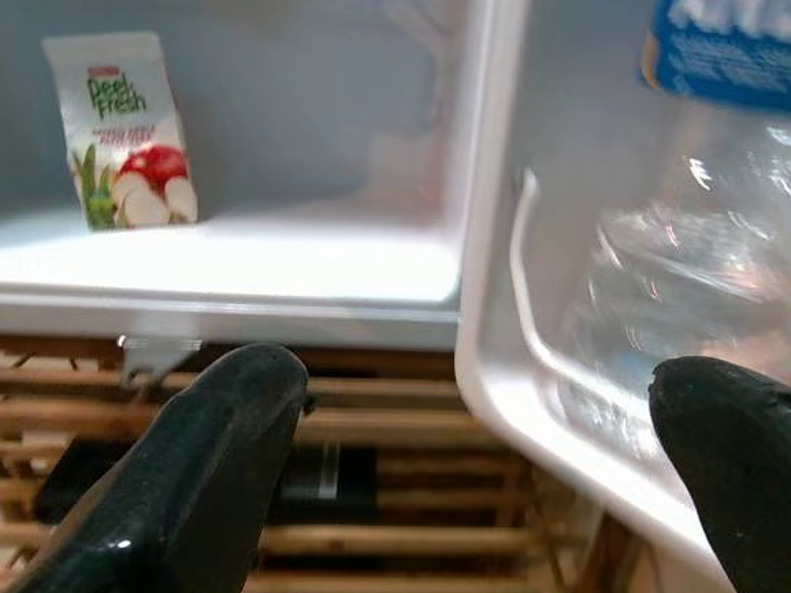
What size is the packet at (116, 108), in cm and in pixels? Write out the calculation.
Physical size: about 12.3 cm
Edges: (101, 35), (142, 226)
Size in the image = sqrt((142 - 101)^2 + (226 - 35)^2) = 195 px
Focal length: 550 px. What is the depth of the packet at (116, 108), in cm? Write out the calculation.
Distance = focal length * physical size / size in the image = 550 * 12.3 / 195 = 34.7 cm
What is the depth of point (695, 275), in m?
0.13
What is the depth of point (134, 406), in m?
0.28
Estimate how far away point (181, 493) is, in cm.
6.0
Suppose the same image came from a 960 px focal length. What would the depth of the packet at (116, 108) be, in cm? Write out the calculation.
Distance = focal length * physical size / size in the image = 960 * 12.3 / 195 = 60.6 cm
